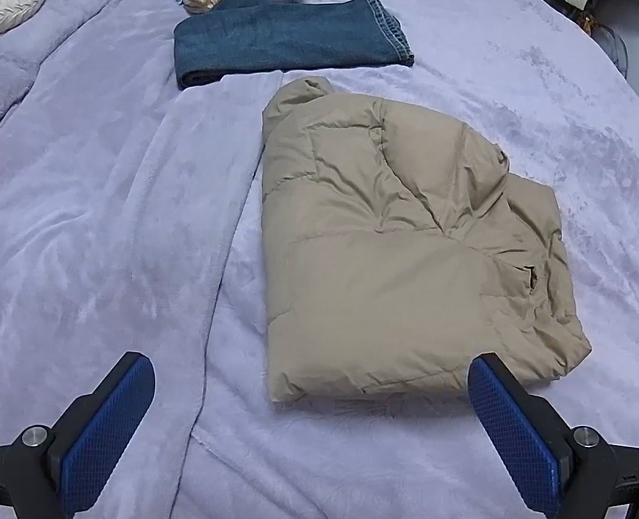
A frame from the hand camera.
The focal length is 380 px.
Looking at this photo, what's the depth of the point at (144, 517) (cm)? roughly 25.2cm
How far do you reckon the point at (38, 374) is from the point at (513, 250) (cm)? roughly 48.3cm
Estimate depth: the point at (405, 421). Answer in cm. roughly 32.8cm
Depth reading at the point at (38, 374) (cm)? roughly 31.0cm
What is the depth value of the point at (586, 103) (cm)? roughly 64.4cm
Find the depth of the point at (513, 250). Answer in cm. roughly 30.5cm
